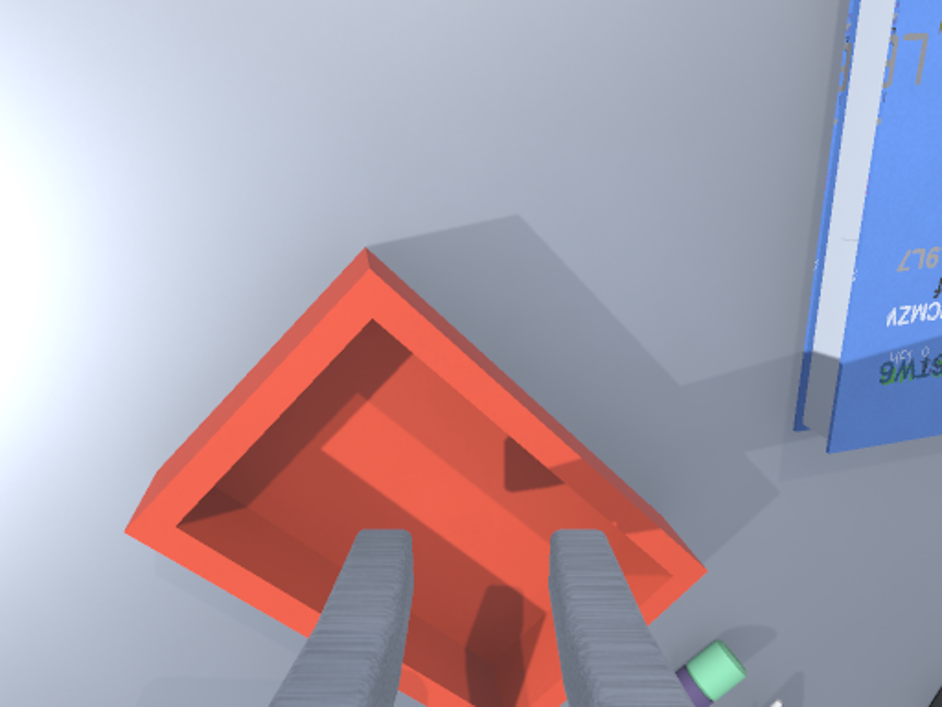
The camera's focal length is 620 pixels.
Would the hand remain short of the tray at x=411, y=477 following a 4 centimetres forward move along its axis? no
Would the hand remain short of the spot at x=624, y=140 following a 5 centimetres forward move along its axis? no
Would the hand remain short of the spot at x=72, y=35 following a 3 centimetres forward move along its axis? no
